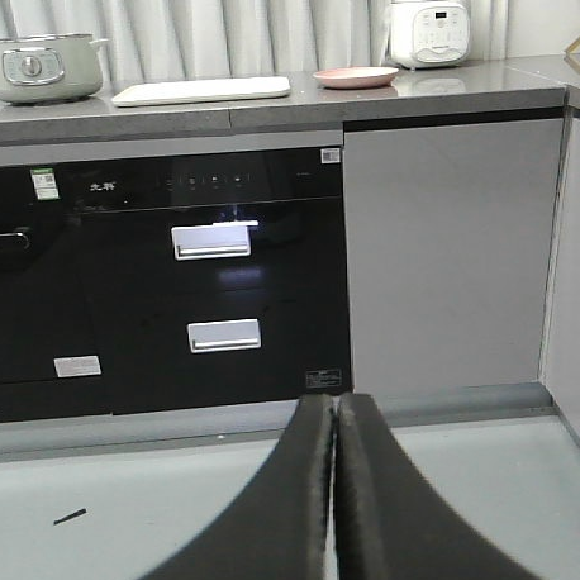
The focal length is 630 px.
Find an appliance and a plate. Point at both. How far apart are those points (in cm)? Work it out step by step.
Appliance: at (428, 31), depth ~ 160.0 cm
Plate: at (355, 75), depth ~ 146.1 cm
Offset across the image ~ 24.6 cm
Depth offset = 160.0 - 146.1 = 13.9 cm
Straight-line distance = sqrt(offset across the image**2 + depth offset**2) = sqrt(24.6**2 + 13.9**2) = 28.3 cm
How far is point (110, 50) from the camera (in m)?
1.787
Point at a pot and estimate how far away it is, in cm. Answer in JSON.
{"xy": [51, 66], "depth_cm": 134.9}
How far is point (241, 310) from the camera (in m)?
1.438
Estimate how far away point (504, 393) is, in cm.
157.8
